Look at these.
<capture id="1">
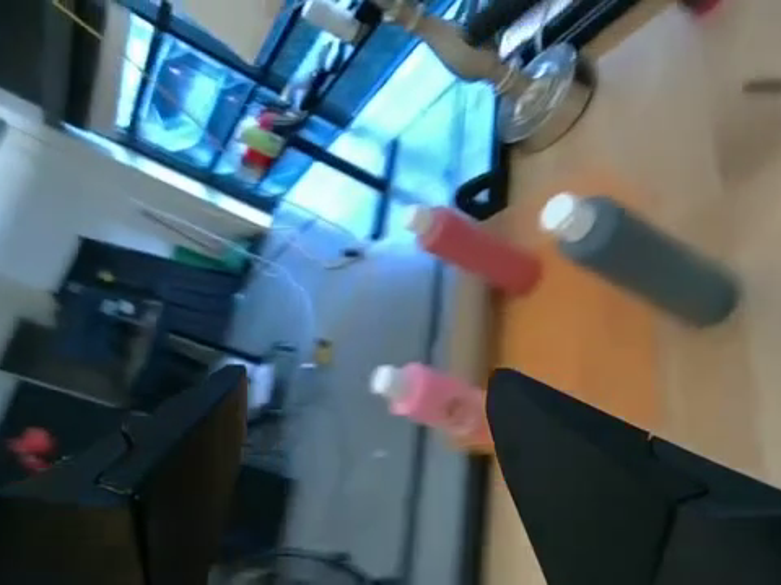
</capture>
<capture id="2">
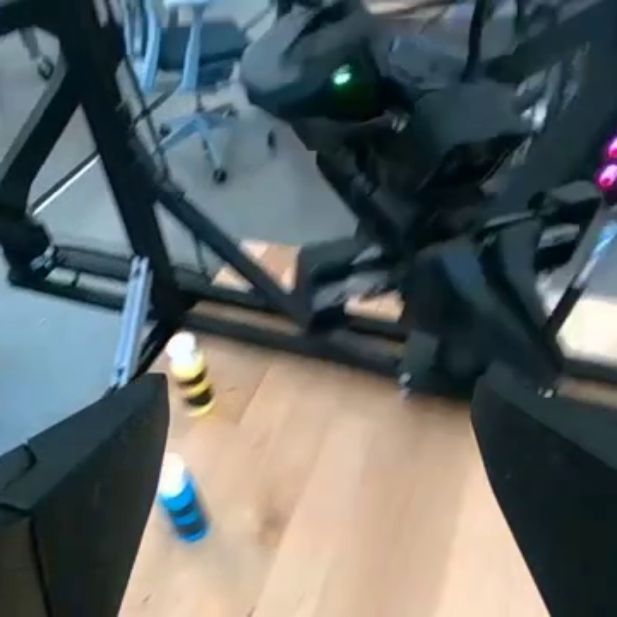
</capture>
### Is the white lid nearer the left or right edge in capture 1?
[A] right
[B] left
[A] right

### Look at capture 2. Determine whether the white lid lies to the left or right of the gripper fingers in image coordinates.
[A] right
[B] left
[B] left

